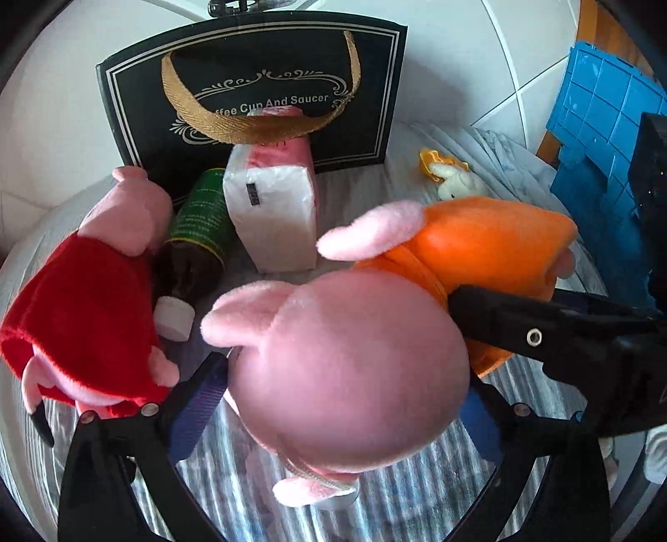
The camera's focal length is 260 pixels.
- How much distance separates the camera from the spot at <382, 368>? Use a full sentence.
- In this image, the depth of the spot at <382, 368> is roughly 2.8 inches.
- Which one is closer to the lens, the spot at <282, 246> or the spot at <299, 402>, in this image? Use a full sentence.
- Between the spot at <299, 402> and the spot at <282, 246>, the nearer to the camera turns out to be the spot at <299, 402>.
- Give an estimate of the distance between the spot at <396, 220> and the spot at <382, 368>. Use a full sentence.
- The vector from the spot at <396, 220> to the spot at <382, 368> has a length of 2.0 inches.
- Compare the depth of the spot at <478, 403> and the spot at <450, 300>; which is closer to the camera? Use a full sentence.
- Of the spot at <450, 300> and the spot at <478, 403>, the one nearer the lens is the spot at <478, 403>.
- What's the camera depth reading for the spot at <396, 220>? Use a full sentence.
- Measured from the camera, the spot at <396, 220> is 3.5 inches away.
